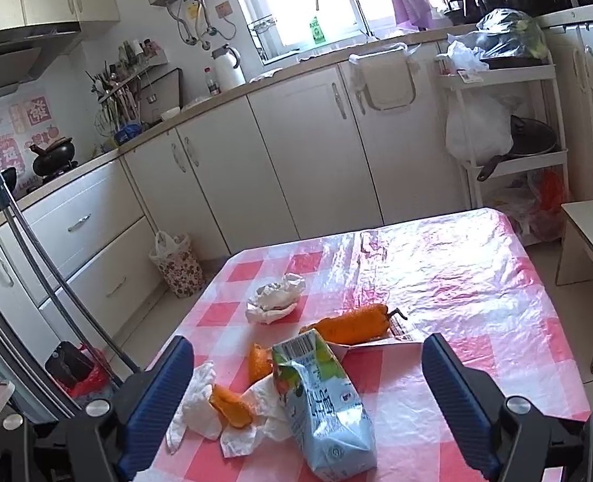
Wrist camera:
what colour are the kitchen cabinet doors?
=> The cabinet doors are off-white.
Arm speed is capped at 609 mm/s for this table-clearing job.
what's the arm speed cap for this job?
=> The arm speed is capped at 609 mm/s.
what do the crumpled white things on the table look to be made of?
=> Tissue or thin paper.
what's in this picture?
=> A kitchen seen from behind two dark gripper fingers, with a carton, crumpled tissues and some orange items on a checked tablecloth in front of pale cabinets.
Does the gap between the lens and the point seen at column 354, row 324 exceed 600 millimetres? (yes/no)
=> no
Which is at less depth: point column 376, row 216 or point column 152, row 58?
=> point column 376, row 216
